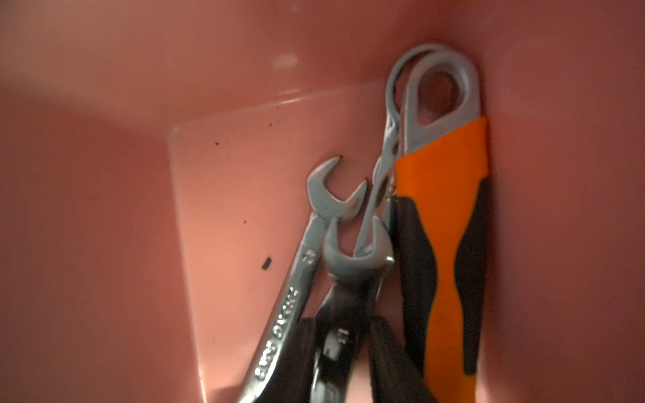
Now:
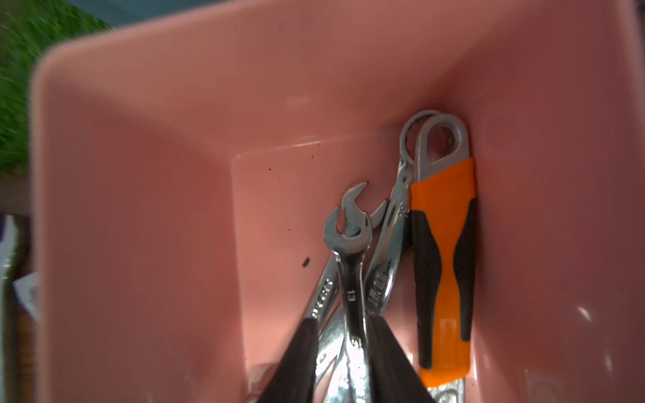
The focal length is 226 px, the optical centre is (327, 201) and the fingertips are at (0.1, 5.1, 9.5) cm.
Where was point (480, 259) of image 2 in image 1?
[493, 265]
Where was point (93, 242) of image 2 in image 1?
out of view
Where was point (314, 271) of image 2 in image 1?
[277, 276]
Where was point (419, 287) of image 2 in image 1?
[408, 303]
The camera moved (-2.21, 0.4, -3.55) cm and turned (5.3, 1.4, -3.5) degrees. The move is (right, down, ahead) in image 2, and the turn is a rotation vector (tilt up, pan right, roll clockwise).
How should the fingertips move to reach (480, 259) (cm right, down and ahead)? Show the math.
Same point in image 1: (493, 265)
Lens distortion: small
Without the rotation = (493, 265) rotated by (-5.3, -1.4, 3.5) degrees = (485, 297)
Disparity in y = 297 − 259 = 38 px
Pixels from centre = 297 − 201 = 96 px
Depth = (focal length × move down − pixels from centre × move ahead) ÷ disparity = (226 × 0.4 − 96 × (-3.55)) ÷ 38 = (90.4 − (-340.8)) ÷ 38 = 431.2 ÷ 38 = 11.3 cm
Right of the camera ≈ 7.6 cm
Down from the camera ≈ 2.7 cm
Offset = (right, down, depth) − fingertips = (7.6, 2.7, 11.3) − (0.1, 5.1, 9.5) = (7.5, -2.4, 1.8) cm
Between the fingers? no
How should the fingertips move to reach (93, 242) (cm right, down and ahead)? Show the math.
Same point in image 1: out of view, so can't triangulate
Estimated depth ≈ 7.9 cm
Right of the camera = (x − centre x) × depth ÷ focal length = (93 − 327) × 7.9 ÷ 226 = -8.2 cm
Down from the camera = (y − centre y) × depth ÷ focal length = (242 − 201) × 7.9 ÷ 226 = 1.4 cm
Offset = (right, down, depth) − fingertips = (-8.2, 1.4, 7.9) − (0.1, 5.1, 9.5) = (-8.3, -3.7, -1.6) cm
Between the fingers? no
